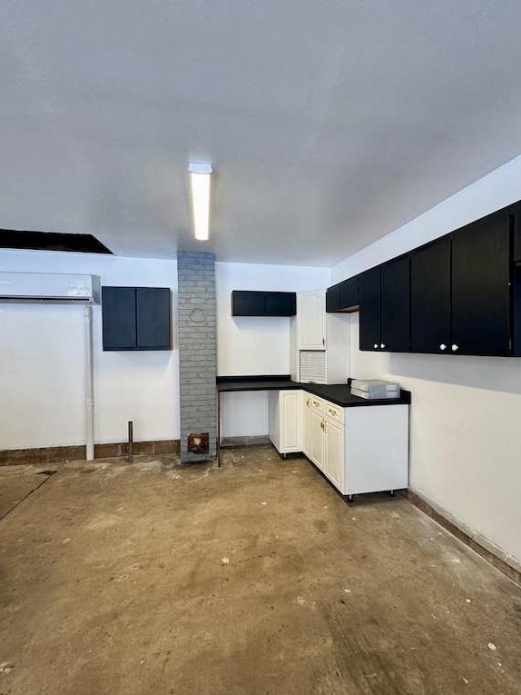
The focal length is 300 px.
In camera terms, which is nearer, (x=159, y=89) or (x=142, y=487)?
(x=159, y=89)

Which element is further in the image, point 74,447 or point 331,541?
point 74,447

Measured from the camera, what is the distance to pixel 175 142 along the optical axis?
5.98 ft

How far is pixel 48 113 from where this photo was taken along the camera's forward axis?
162 cm

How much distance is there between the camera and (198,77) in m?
1.38

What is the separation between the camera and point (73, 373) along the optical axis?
13.7 feet

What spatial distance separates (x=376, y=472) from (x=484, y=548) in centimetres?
94

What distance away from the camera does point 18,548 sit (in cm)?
237

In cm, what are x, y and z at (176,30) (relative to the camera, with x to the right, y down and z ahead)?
(-32, -120, 117)

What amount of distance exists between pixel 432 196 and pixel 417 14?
1572 millimetres

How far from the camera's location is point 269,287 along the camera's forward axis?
4608mm

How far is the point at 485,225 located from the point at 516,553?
2091 millimetres

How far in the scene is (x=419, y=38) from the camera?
1171mm

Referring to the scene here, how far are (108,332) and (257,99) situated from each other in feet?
10.9

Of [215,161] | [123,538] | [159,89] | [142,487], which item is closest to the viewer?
[159,89]

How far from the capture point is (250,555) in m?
2.18

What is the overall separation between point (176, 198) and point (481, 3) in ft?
6.89

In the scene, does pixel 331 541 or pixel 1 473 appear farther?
pixel 1 473

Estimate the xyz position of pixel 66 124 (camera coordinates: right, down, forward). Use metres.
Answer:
(-1.06, -1.22, 1.71)

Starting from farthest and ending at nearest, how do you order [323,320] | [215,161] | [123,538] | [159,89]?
[323,320] > [123,538] > [215,161] > [159,89]

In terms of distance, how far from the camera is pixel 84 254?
418cm

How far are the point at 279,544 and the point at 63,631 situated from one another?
1.37m

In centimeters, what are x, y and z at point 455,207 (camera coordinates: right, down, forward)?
(156, -112, 237)
